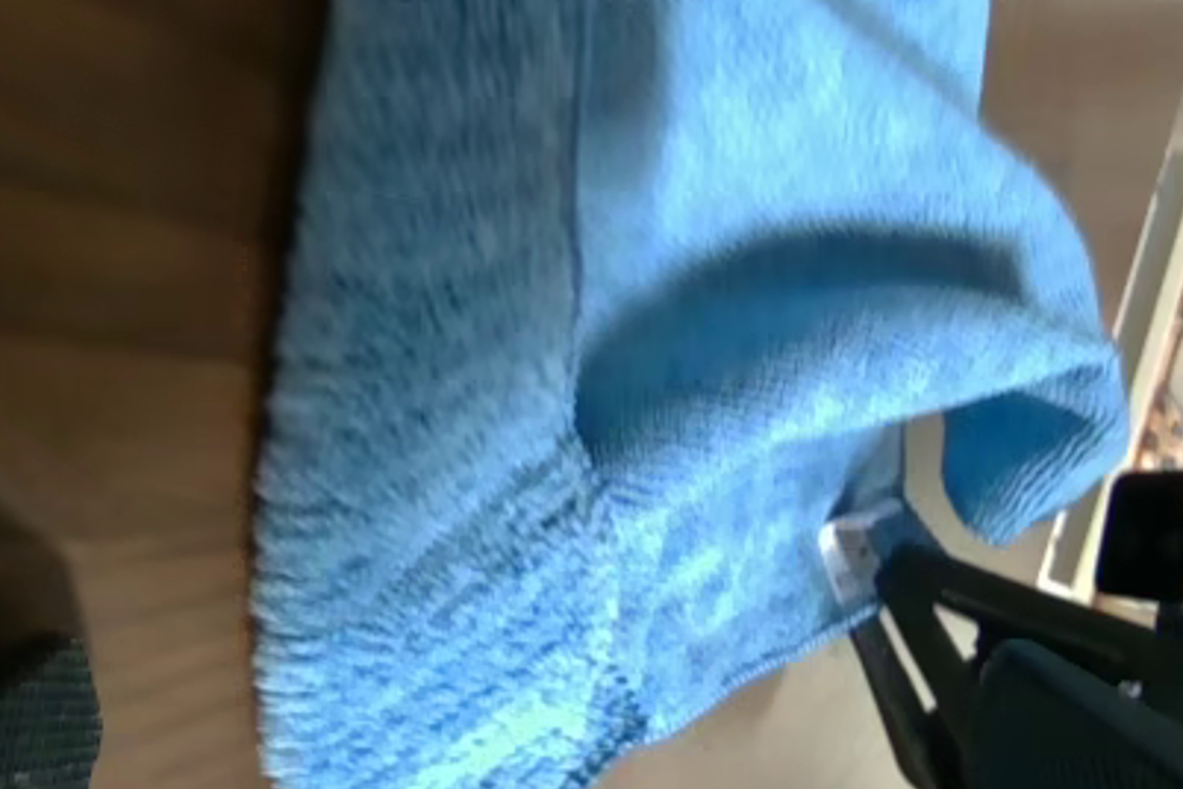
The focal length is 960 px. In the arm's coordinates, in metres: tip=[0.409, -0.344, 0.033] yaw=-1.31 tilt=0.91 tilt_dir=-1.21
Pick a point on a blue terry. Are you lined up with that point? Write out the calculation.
Blue terry: at (681, 254)
Where the gripper would land if lowered straight down: (319, 580)
Offset right in the picture ≈ 0.075 m
Offset up in the picture ≈ 0.024 m
Picture right, in the arm's axes = (cos(yaw), sin(yaw)) = (cos(-1.31), sin(-1.31)) = (0.258, -0.966)
Picture up, in the arm's axes = (-sin(yaw), cos(yaw)) = (0.966, 0.258)
Move = offset right × picture right + offset up × picture up = 0.075 × (0.258, -0.966) + 0.024 × (0.966, 0.258) = (0.043, -0.066) m
Goal = tip + move = (0.409, -0.344) + (0.043, -0.066) = (0.452, -0.410) m
Length of the move = √(0.043² + (-0.066)²) = 0.079 m
Lined up (within 0.02 m)? 0.079 ≥ 0.02, so no
